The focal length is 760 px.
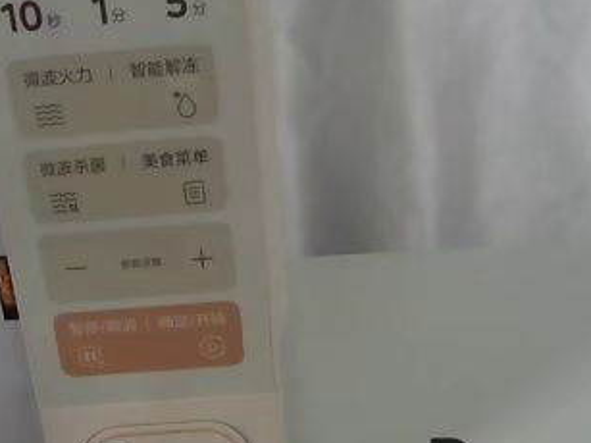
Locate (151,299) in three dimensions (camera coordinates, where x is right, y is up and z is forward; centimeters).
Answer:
(-4.5, -2.4, 23.4)

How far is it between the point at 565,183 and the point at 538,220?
35 mm

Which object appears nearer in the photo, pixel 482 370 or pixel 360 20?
pixel 482 370

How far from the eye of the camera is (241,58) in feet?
0.69

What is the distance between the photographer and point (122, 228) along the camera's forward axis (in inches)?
8.85

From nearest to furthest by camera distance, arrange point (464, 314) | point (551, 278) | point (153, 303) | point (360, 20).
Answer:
point (153, 303) < point (464, 314) < point (551, 278) < point (360, 20)

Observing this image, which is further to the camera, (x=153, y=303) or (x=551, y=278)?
(x=551, y=278)

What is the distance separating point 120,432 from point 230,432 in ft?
0.12

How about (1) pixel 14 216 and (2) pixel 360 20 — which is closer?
(1) pixel 14 216

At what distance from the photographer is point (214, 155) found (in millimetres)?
219

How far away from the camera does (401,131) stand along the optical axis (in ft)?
1.91

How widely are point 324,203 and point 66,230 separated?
15.34 inches

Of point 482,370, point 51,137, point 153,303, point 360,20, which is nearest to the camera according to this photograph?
point 51,137

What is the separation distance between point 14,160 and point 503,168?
448 millimetres

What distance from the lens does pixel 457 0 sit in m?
0.55

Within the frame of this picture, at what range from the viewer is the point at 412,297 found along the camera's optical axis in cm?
44.1

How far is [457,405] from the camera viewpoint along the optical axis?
1.139 ft

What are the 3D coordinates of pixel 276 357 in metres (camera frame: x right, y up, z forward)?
(-0.007, -0.044, 0.245)

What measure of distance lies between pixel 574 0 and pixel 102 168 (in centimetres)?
43.8

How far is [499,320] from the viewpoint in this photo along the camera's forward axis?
415 mm

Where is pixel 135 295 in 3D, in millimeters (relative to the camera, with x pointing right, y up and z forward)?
(-50, -23, 233)

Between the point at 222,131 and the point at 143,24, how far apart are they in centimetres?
3.7

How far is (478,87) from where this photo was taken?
56.9 cm
